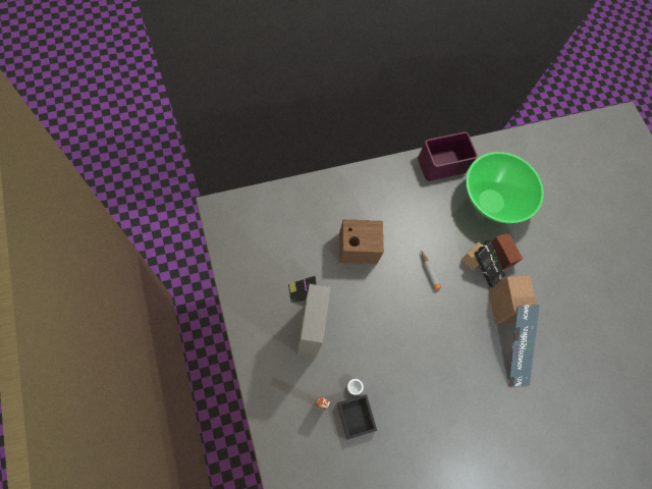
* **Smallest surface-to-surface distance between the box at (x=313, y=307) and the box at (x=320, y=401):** 8.4 centimeters
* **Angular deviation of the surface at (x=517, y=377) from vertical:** 52 deg
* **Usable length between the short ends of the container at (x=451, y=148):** 10.3 centimeters
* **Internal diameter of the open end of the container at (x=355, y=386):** 2.4 centimeters
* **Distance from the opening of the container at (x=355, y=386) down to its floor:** 1.4 centimeters
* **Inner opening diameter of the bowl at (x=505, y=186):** 16.7 centimeters
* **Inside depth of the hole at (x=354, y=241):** 2.8 centimeters
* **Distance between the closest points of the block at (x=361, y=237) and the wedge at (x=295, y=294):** 7.0 centimeters
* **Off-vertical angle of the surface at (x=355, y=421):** 90 deg
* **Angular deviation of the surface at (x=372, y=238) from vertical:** 90 deg
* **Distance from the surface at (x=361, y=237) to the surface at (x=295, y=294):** 18.4 centimeters
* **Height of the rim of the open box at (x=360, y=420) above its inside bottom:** 1.7 centimeters
